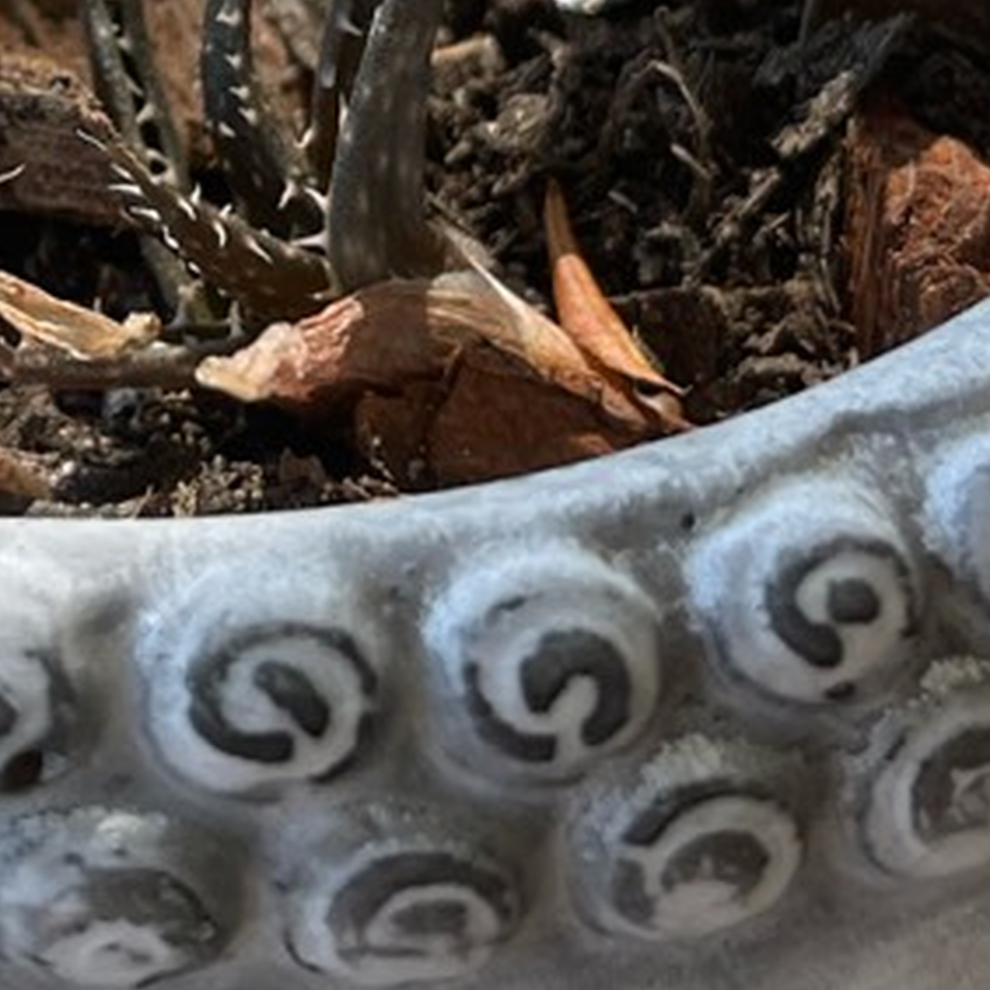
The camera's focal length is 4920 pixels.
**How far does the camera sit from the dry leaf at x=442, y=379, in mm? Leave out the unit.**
231

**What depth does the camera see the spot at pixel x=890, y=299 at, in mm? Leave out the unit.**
240

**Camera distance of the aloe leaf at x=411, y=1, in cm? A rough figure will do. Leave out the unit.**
23

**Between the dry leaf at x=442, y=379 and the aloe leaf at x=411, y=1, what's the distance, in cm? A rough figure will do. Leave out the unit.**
2

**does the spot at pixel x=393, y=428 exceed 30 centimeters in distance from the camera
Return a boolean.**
false

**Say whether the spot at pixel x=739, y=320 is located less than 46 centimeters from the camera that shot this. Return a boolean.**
true

